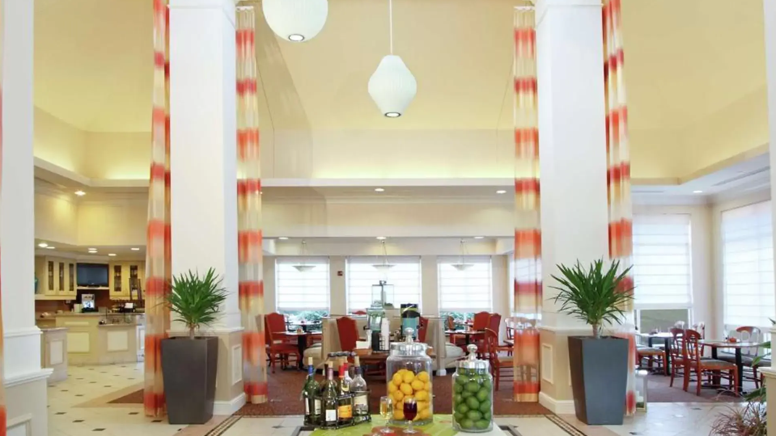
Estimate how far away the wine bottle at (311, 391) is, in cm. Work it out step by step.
Edges: (312, 362), (308, 426)
Real size ≈ 32.5 cm
Apparent size = √((312 - 308)² + (426 - 362)²) = 64 px
Focal length ≈ 750 px
Depth = focal length · real size / apparent size = 750 · 32.5 / 64 = 380.9 cm
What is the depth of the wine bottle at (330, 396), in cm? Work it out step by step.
Edges: (327, 364), (327, 428)
Real size ≈ 32.1 cm
Apparent size = 428 - 364 = 64 px
Depth = focal length · real size / apparent size = 750 · 32.1 / 64 = 376.2 cm
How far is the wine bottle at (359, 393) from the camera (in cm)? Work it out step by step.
Edges: (355, 355), (363, 422)
Real size ≈ 34.6 cm
Apparent size = √((363 - 355)² + (422 - 355)²) = 67 px
Depth = focal length · real size / apparent size = 750 · 34.6 / 67 = 387.3 cm
